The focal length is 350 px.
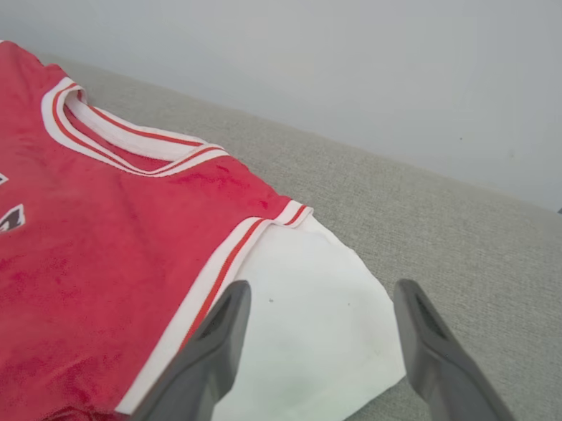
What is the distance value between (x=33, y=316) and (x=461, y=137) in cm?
44.8

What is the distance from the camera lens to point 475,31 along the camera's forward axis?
0.348 meters

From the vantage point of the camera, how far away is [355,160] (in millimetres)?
303

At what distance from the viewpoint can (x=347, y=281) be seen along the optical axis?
0.629ft

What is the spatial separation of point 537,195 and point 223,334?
505mm

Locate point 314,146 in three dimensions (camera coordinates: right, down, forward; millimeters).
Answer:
(29, -56, 313)

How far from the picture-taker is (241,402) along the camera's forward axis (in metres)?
0.158

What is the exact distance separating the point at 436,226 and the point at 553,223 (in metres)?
0.112

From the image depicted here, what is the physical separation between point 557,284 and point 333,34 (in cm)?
32.8

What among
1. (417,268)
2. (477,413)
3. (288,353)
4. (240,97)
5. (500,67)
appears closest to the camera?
(477,413)

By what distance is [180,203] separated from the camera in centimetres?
23.2

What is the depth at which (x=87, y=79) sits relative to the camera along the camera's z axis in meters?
0.364

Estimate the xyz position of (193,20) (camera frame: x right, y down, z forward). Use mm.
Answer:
(-104, -227, 441)

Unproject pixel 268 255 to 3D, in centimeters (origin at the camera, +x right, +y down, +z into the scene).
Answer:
(-0.7, 2.6, 19.8)

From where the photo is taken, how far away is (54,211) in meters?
0.188

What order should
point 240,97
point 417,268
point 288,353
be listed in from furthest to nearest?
point 240,97
point 417,268
point 288,353

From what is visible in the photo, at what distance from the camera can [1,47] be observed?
308 mm

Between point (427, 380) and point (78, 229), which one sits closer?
point (427, 380)

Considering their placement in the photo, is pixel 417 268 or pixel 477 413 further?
pixel 417 268

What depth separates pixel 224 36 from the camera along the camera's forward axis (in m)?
0.444

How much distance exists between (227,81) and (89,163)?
283 mm

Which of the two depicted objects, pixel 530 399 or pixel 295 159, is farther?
pixel 295 159

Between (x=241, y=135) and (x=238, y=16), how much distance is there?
19.0cm
